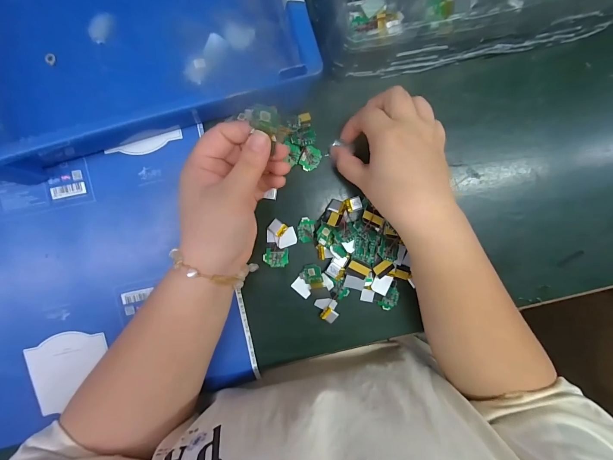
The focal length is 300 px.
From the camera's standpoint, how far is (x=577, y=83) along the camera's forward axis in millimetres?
337

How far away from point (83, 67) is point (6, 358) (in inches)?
11.50

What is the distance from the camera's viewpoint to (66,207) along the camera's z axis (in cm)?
29.7

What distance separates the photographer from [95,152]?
0.979ft

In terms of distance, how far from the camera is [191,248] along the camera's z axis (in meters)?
0.236

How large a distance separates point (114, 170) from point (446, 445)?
0.361m

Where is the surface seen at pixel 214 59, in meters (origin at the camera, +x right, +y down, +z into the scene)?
(-0.087, -0.160, 0.286)

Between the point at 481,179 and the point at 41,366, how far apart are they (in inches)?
19.46

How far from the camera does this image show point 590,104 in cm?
33.8

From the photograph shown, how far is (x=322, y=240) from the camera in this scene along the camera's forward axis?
0.303 meters

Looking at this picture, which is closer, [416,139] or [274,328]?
[416,139]

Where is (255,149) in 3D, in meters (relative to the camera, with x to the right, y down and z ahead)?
(-0.038, -0.059, 0.226)

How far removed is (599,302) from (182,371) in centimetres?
54.7

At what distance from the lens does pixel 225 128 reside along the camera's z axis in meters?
0.236

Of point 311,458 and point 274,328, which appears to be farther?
point 274,328

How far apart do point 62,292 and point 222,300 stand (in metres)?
0.174

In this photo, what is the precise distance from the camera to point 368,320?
0.334 m

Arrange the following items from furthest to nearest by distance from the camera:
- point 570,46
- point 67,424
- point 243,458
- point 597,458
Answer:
point 570,46 > point 67,424 > point 597,458 > point 243,458

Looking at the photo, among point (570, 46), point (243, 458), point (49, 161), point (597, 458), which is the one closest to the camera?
point (243, 458)

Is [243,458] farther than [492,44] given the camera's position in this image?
No

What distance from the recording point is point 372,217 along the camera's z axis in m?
0.308

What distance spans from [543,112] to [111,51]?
0.451 meters

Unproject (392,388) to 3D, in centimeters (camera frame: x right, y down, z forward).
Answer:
(7.3, 13.4, 25.7)
